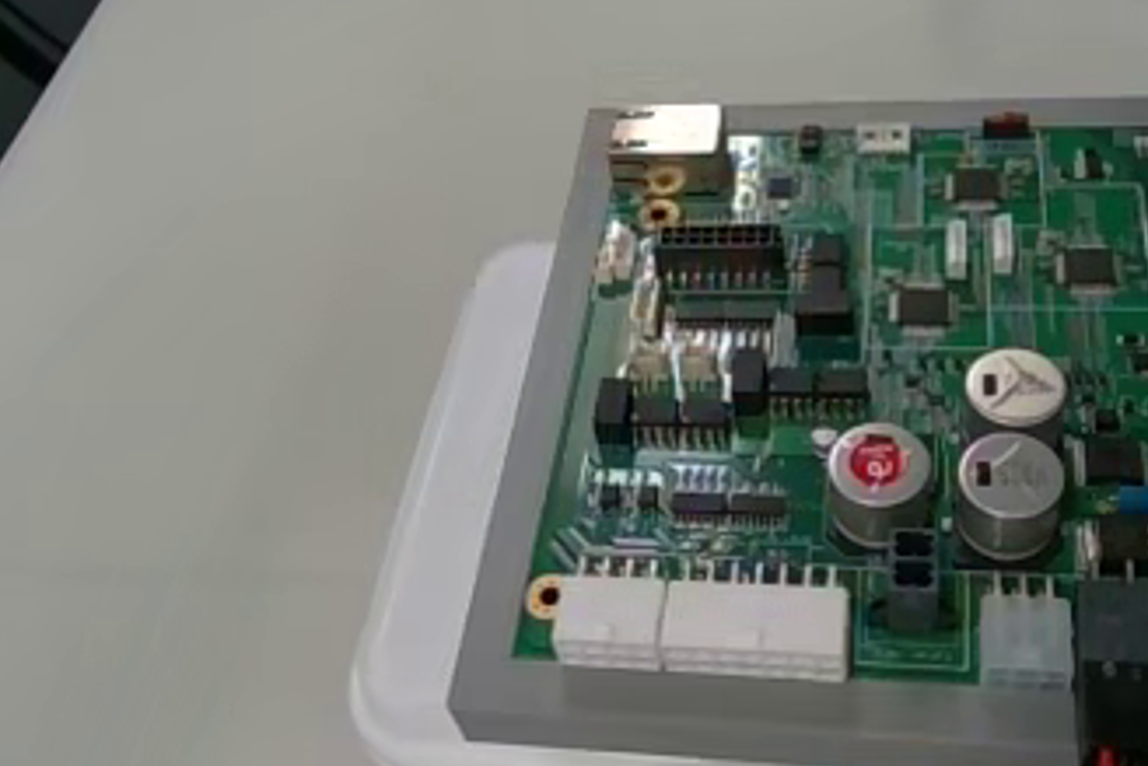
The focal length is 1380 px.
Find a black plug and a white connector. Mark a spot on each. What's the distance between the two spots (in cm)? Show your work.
Black plug: pixel (1118, 662), depth ≈ 21.6 cm
White connector: pixel (799, 631), depth ≈ 23.2 cm
Difference in the image plane ≈ 4.8 cm
Depth difference = 23.2 − 21.6 = 1.6 cm
Straight-line distance = √(difference in the image plane² + depth difference²) = √(4.8² + 1.6²) = 5.1 cm
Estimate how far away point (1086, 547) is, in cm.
24.2
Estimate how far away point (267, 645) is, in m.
0.45
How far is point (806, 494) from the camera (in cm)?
26.3
